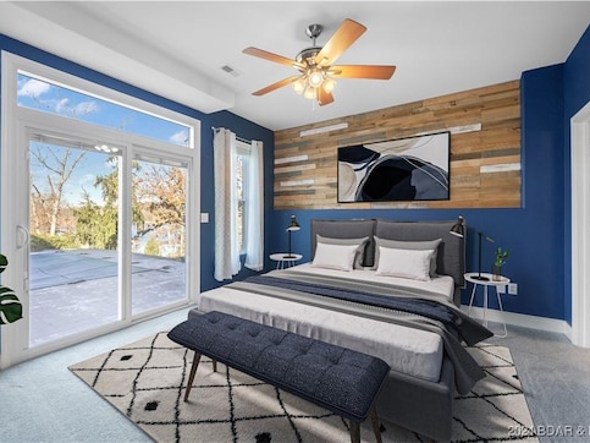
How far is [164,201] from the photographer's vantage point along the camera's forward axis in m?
3.61

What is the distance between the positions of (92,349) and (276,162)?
382 centimetres

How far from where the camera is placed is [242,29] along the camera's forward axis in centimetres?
249

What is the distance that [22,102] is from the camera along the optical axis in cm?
232

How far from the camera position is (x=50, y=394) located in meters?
1.92

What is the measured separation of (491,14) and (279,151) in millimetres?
3373

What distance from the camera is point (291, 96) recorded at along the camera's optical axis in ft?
12.7

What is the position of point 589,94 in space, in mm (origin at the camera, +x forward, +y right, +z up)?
(2749, 2340, 1018)

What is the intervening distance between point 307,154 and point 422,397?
155 inches

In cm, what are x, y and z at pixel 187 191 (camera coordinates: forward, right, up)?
(386, -140, 39)

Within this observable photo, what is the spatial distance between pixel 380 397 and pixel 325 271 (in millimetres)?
1886

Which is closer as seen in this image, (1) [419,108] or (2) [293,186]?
(1) [419,108]

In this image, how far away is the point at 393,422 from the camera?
1.73m

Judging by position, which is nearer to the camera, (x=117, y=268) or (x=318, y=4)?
(x=318, y=4)

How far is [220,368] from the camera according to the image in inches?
93.0

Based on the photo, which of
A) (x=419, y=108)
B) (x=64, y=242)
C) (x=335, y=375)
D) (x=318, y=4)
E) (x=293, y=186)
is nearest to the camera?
(x=335, y=375)

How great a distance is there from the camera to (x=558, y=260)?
3.43 meters

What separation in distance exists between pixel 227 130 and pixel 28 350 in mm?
3272

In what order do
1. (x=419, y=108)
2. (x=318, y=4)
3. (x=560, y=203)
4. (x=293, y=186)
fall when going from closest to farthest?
(x=318, y=4) → (x=560, y=203) → (x=419, y=108) → (x=293, y=186)

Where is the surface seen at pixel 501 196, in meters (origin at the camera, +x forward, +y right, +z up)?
(3.72, 2.28, 0.28)

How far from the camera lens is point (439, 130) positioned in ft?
13.3

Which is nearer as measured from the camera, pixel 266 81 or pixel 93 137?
pixel 93 137

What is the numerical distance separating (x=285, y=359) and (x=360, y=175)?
3.38m
